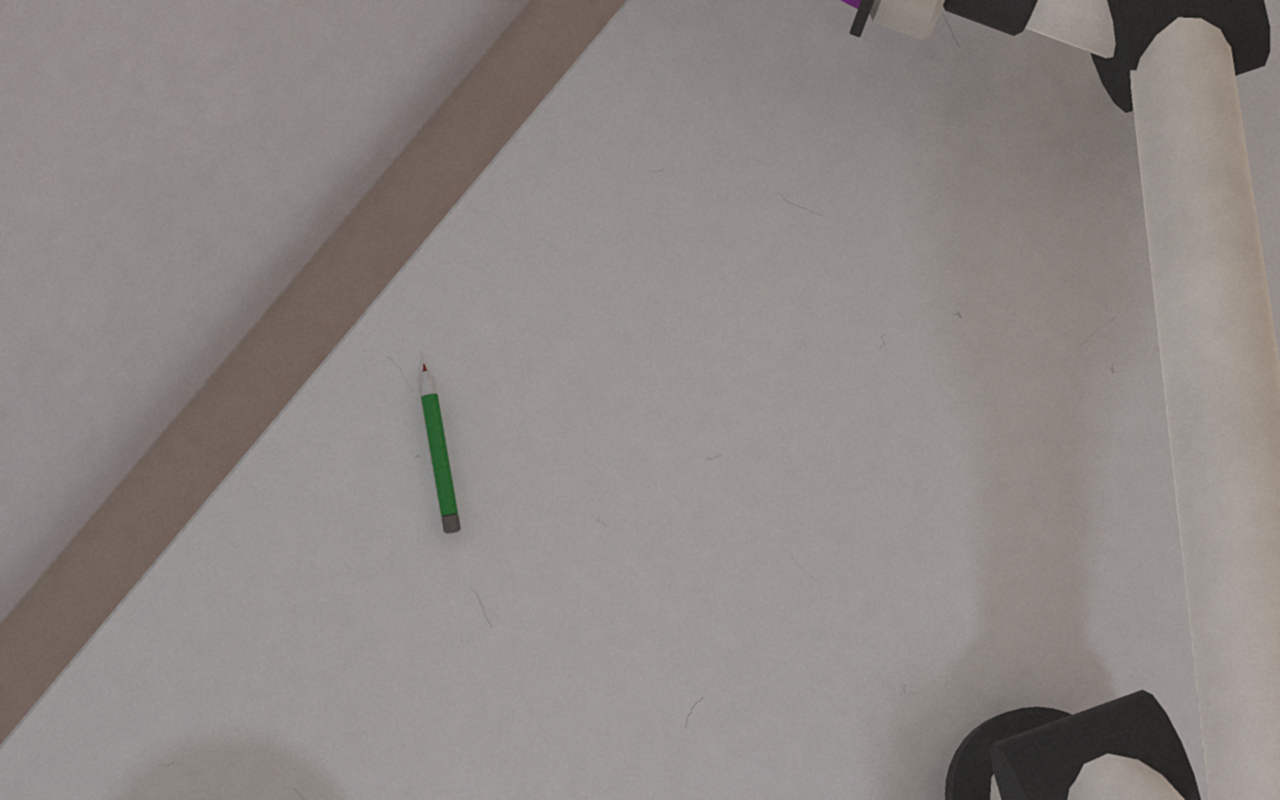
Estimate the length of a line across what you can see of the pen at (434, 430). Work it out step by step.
True span ~ 8.8 cm
Opposite edges: (423, 364), (452, 532)
Apparent span = sqrt((452 - 423)**2 + (532 - 364)**2) = 170 px
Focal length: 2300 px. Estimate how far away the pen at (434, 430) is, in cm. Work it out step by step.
Depth = focal length * true span / apparent span = 2300 * 8.8 / 170 = 119.1 cm
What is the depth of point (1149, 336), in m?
1.19
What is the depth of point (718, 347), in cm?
118.4
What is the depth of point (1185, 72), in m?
1.08
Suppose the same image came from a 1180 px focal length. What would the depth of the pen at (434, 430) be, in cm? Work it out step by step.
Depth = focal length * true span / apparent span = 1180 * 8.8 / 170 = 61.1 cm
